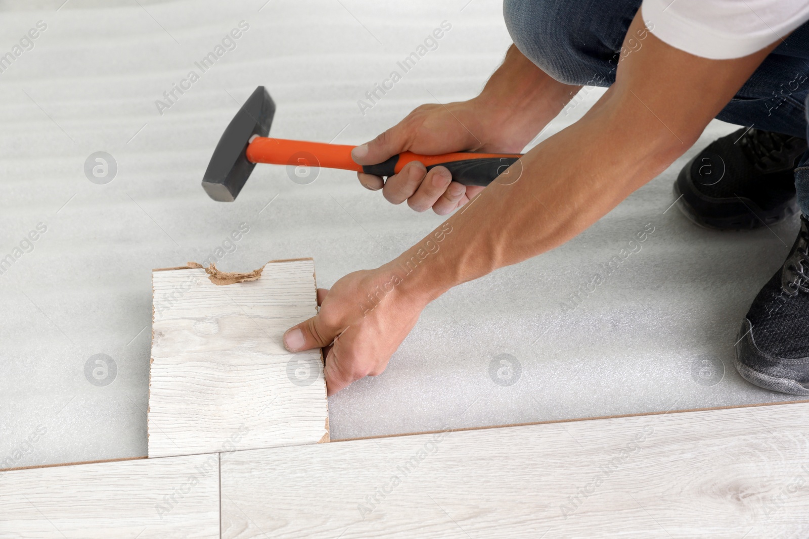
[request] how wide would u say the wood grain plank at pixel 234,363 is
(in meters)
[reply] 0.172 m
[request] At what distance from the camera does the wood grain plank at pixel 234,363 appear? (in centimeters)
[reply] 70.7 cm
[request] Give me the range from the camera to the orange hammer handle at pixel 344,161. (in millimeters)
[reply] 800 mm
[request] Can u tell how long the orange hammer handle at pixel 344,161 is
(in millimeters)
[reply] 264 mm
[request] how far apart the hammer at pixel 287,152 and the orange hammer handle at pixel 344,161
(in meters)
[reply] 0.057 m
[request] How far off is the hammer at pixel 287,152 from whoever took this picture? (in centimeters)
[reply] 78.8 cm
